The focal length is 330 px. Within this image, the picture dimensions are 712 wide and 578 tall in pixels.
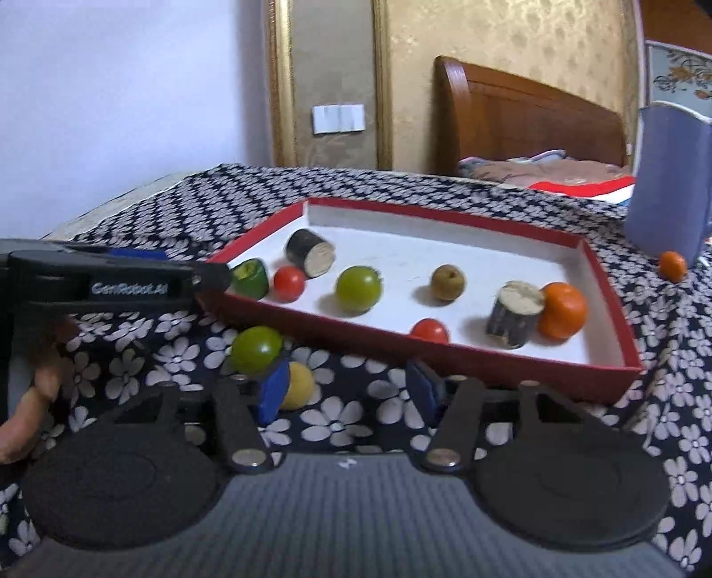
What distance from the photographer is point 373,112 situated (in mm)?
1023

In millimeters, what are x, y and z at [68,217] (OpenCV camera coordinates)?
(-844, -197, 733)

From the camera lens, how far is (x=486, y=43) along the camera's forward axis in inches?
42.29

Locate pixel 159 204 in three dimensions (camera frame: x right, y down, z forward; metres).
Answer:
(-0.355, -0.146, 0.547)

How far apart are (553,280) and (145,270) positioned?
1.045 feet

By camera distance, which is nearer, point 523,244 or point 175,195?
point 523,244

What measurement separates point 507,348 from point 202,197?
0.56m

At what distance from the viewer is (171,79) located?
0.79 meters

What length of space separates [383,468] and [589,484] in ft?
0.13

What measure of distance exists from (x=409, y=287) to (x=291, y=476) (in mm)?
231

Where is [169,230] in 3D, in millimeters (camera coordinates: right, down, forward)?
(-254, -74, 427)

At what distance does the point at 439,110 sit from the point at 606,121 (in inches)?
58.02

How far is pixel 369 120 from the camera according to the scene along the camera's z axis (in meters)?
1.03

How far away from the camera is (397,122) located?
1105mm

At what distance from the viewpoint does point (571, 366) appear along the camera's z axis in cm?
14.7

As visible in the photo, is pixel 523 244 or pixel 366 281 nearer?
pixel 366 281

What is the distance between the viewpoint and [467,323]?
9.04 inches

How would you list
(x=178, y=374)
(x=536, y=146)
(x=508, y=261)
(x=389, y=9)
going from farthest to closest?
(x=536, y=146) > (x=389, y=9) > (x=508, y=261) > (x=178, y=374)

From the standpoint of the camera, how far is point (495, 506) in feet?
0.13

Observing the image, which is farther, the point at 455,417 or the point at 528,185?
the point at 528,185

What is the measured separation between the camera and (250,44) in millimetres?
836

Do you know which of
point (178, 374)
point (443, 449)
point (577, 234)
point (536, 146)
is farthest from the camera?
point (536, 146)

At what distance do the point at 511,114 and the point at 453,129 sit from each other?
35.9 centimetres
